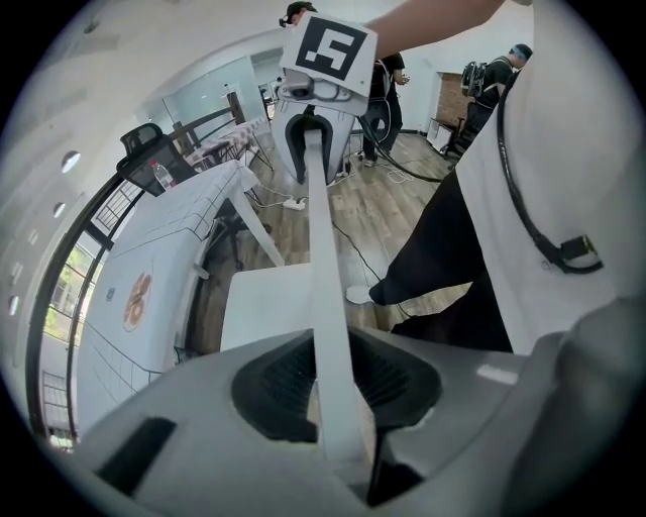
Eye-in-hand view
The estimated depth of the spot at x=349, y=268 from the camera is 103.4 cm.
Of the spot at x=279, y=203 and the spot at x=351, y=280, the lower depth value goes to the spot at x=351, y=280.
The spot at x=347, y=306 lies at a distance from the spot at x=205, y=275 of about 116.2 cm.
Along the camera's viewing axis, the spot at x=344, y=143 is 16.9 cm out.
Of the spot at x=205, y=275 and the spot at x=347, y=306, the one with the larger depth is the spot at x=205, y=275.
